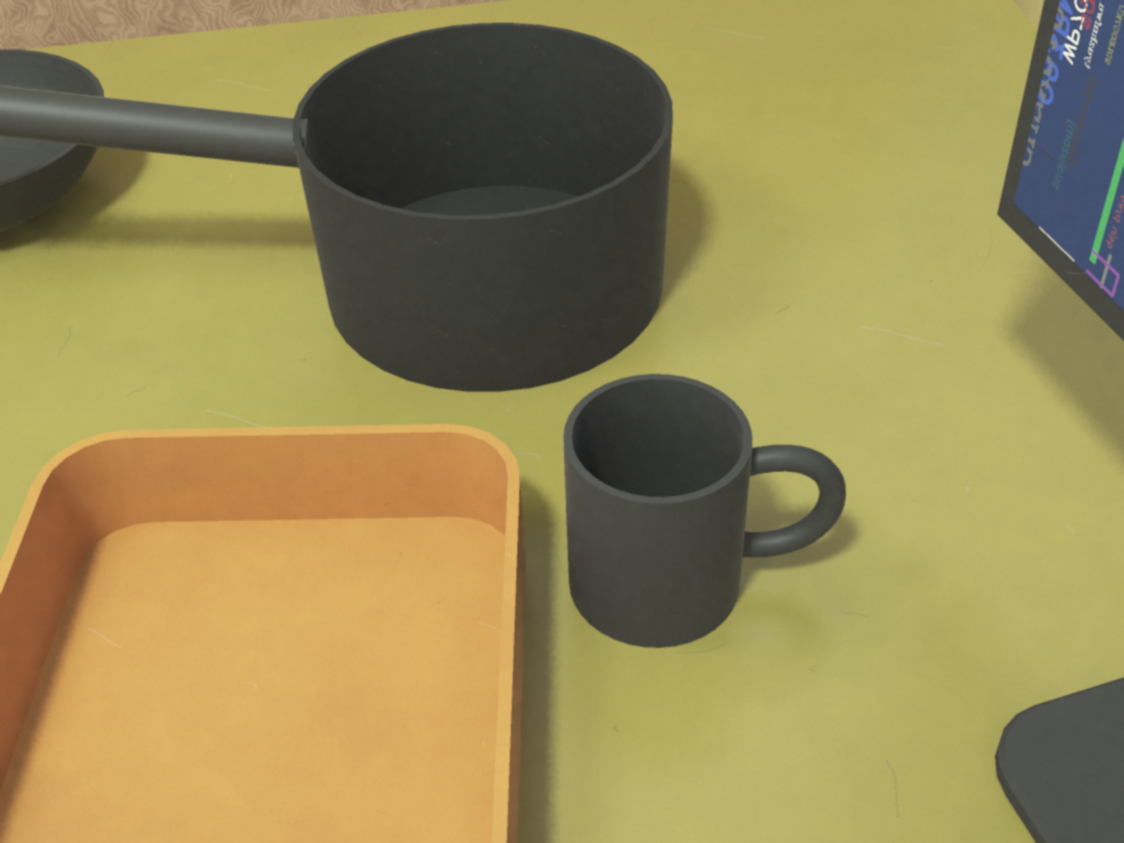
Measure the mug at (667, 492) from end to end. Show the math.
Physical size ≈ 8.8 cm
Endpoints: (585, 397), (740, 576)
Apparent size = √((740 - 585)² + (576 - 397)²) = 237 px
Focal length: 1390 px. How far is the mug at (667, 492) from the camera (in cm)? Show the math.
Depth = focal length · physical size / apparent size = 1390 · 8.8 / 237 = 51.6 cm
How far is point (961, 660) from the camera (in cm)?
50.8
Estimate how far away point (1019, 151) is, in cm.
51.1
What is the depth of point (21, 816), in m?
0.468
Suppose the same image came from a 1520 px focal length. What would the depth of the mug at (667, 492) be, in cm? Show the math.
Depth = focal length · physical size / apparent size = 1520 · 8.8 / 237 = 56.4 cm
